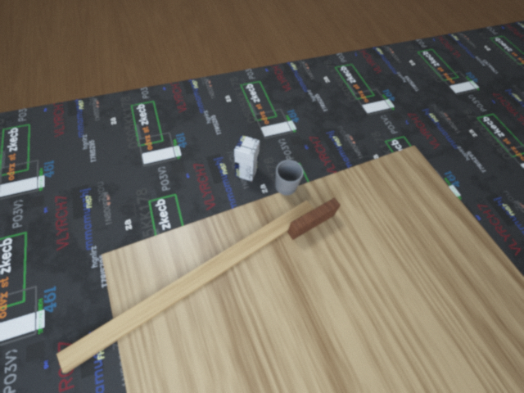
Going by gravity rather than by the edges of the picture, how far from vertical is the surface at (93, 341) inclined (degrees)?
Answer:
90
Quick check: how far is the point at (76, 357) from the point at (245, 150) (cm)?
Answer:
24.1
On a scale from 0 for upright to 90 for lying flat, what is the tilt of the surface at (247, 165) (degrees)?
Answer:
0
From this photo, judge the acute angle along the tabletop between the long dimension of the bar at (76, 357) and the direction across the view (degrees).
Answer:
35
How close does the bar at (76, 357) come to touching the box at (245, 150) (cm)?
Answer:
5.8
